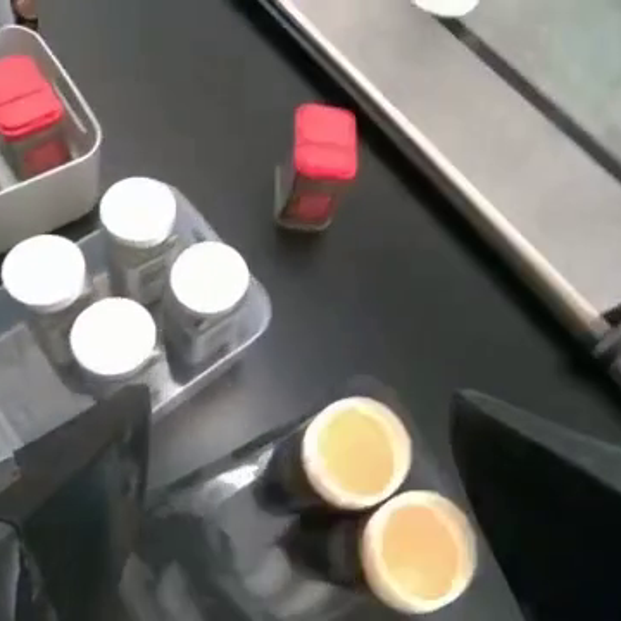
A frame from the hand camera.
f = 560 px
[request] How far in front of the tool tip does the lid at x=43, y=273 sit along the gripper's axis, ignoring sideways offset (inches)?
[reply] Looks like 8.8 in.
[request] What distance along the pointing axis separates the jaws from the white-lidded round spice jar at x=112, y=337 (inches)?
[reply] About 8.0 in along the axis.
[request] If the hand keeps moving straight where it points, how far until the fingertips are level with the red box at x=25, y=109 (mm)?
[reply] Approx. 332 mm.
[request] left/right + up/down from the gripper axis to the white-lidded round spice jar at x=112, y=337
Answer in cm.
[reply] You'd move 9.1 cm to the left and 7.2 cm down.
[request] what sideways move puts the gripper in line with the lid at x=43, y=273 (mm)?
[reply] Best guess: 135 mm to the left.
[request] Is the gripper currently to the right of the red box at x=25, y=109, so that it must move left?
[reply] Yep.
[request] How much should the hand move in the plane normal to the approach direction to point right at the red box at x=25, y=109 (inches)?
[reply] The alignment correction needed for the red box at x=25, y=109 in the tool frame is 6.9 in to the left and 2.1 in up.
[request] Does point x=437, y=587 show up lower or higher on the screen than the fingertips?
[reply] Point x=437, y=587 is lower in the photo.
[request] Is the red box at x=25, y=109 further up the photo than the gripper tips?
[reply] Yep.
